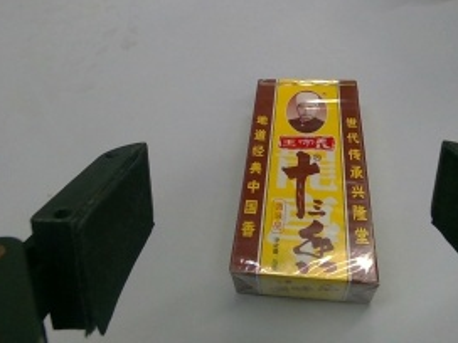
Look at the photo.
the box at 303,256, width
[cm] 5.8 centimeters
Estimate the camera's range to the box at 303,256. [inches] 5.9 inches
